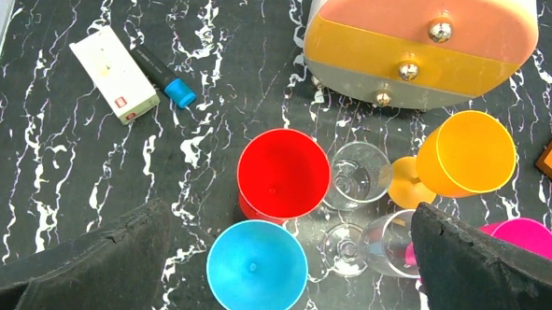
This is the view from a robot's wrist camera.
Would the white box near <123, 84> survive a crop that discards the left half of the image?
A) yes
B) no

B)

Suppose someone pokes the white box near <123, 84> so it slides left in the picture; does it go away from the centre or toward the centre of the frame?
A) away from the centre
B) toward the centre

A)

